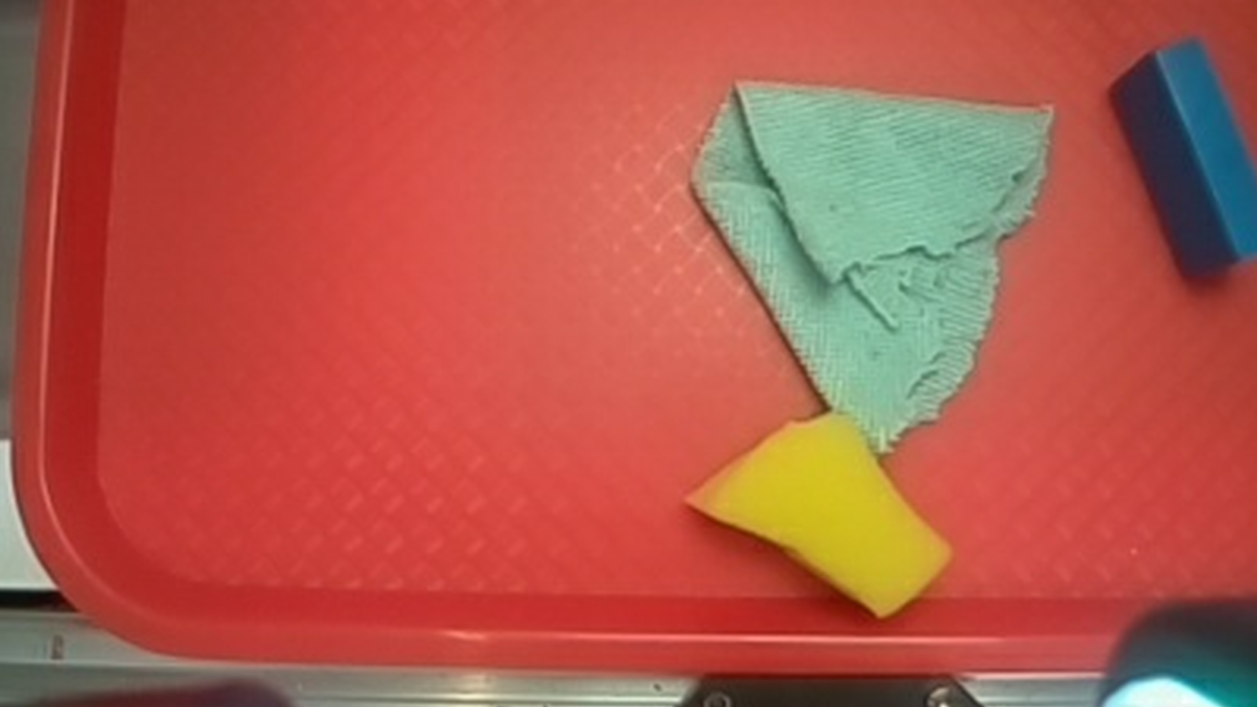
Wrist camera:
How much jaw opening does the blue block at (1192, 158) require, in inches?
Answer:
1.1 in
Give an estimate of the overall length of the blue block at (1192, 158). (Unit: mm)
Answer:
63 mm
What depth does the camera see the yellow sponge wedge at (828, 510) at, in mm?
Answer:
282 mm
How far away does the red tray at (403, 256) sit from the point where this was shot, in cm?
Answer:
30.7 cm
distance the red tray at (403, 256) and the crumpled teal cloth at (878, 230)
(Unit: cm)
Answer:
14.0 cm
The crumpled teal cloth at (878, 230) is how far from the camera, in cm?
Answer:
29.9 cm
